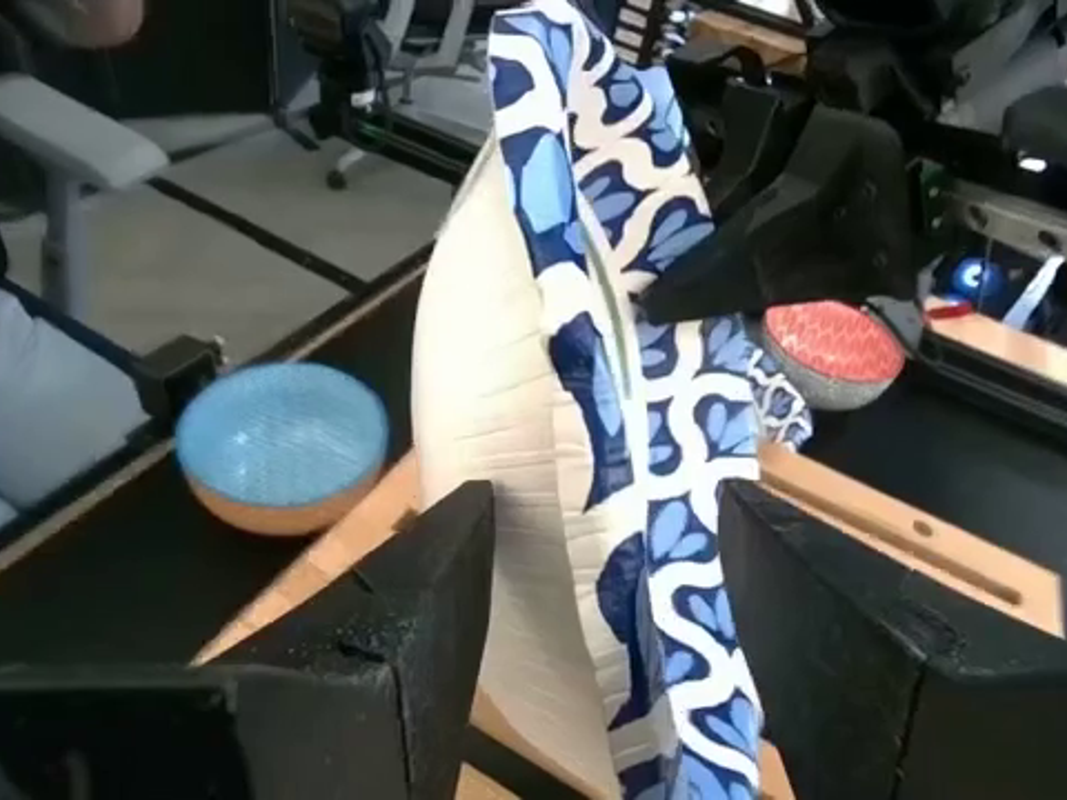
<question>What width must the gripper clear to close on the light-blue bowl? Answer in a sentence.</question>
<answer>The real width of the light-blue bowl is roughly 11.5 cm.</answer>
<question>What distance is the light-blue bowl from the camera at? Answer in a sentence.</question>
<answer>Relative to the camera, the light-blue bowl sits at a depth of 46.3 cm.</answer>
